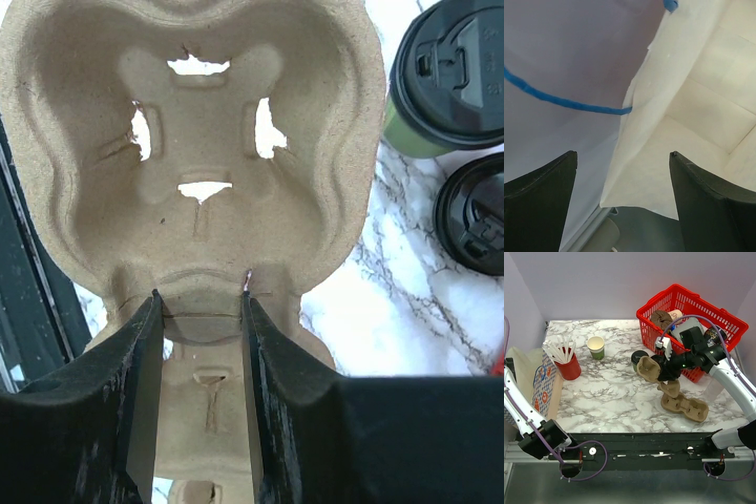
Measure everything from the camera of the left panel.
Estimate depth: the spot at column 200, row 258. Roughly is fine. 14 centimeters.
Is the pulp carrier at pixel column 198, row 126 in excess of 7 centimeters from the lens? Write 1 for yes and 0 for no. 1
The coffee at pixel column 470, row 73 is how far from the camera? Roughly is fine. 24 centimeters.
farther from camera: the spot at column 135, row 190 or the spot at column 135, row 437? The spot at column 135, row 190.
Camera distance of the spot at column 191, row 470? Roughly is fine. 19 centimeters.
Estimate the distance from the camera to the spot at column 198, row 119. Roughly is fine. 15 centimeters.
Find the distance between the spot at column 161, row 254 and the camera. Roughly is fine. 14 centimeters.
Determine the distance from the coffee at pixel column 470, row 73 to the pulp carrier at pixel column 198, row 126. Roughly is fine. 18 centimeters.
